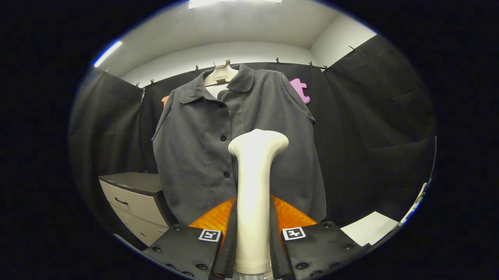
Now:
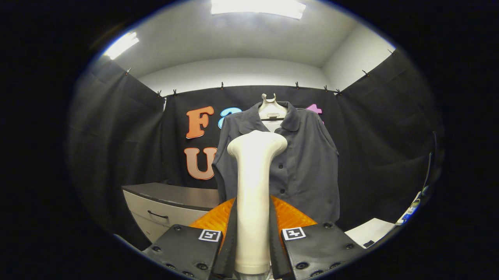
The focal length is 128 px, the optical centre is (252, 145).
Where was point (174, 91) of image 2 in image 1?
[152, 81]
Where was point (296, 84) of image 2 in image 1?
[276, 60]
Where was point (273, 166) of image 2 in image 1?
[213, 139]
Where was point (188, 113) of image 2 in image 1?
[163, 99]
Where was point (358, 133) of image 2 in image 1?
[351, 109]
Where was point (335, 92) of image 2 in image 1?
[322, 68]
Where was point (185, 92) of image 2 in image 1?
[162, 80]
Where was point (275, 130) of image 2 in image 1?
[218, 94]
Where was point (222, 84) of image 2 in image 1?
[196, 67]
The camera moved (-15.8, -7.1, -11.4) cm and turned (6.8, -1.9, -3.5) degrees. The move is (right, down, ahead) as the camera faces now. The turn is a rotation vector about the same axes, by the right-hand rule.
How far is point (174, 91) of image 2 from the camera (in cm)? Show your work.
In image 1: (152, 81)
Lens distortion: too large to triangulate
Depth by eye: about 119.8 cm
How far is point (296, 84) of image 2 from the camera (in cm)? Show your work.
In image 1: (276, 60)
Lens distortion: too large to triangulate
Depth by eye: about 126.2 cm
